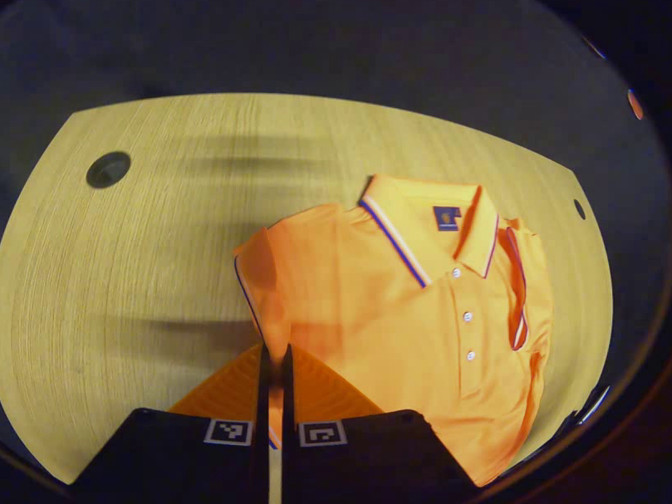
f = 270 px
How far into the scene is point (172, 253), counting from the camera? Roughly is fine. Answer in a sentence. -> The camera sees point (172, 253) at a depth of 18 cm.
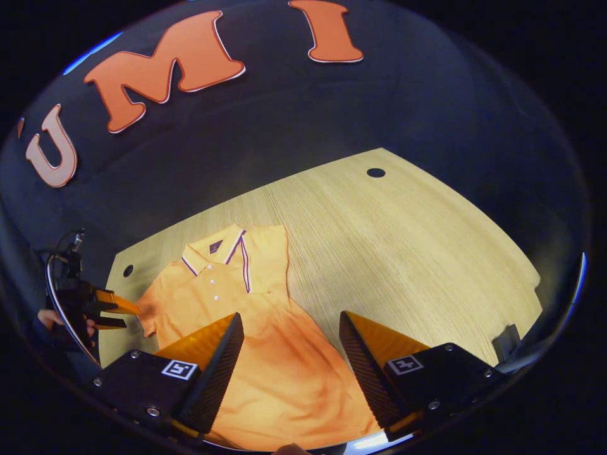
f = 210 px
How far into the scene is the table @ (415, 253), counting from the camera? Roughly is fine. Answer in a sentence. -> The camera sees the table @ (415, 253) at a depth of 32 cm.
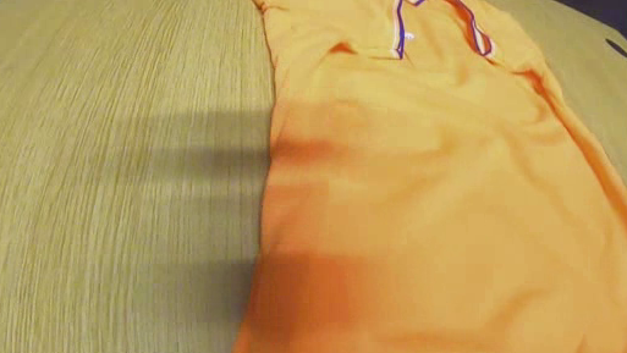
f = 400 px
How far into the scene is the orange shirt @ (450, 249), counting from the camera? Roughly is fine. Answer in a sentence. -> The camera sees the orange shirt @ (450, 249) at a depth of 20 cm.
